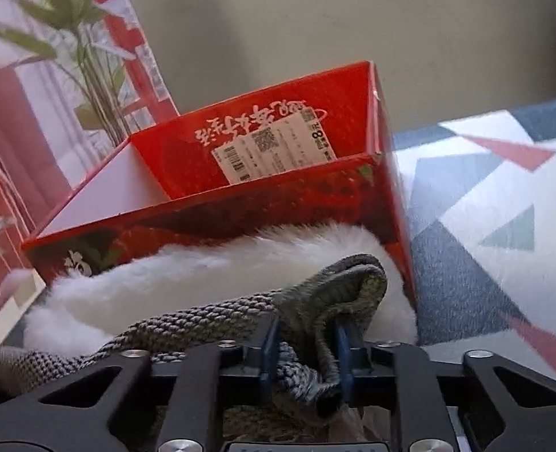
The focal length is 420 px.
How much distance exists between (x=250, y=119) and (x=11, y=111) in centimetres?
45.6

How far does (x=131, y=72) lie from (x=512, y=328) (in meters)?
0.909

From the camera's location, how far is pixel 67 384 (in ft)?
0.244

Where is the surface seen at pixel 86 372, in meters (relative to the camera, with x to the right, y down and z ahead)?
(-0.041, 0.031, 0.080)

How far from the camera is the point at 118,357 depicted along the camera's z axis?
88 mm

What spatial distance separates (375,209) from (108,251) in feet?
0.641

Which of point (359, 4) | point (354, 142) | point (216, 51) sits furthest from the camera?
point (216, 51)

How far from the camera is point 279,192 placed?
244mm

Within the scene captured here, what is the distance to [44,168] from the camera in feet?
2.206

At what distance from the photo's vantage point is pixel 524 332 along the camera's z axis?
23.5 cm

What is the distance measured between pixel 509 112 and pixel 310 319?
0.498 m

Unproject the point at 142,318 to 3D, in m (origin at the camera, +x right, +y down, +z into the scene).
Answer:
(-0.077, 0.052, 0.230)

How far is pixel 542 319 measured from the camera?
0.776ft

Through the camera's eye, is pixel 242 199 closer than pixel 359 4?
Yes

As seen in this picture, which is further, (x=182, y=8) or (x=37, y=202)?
(x=182, y=8)

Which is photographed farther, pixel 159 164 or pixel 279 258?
pixel 159 164

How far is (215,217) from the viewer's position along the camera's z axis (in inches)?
10.37

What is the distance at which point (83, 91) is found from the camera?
2.506 feet

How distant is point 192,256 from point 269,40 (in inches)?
62.18

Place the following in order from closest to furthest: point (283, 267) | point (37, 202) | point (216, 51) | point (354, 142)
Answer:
point (283, 267)
point (354, 142)
point (37, 202)
point (216, 51)

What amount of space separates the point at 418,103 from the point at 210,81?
892 mm

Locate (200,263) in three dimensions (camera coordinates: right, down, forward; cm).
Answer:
(-4.4, 2.1, 23.8)

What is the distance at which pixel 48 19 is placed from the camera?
0.672 meters
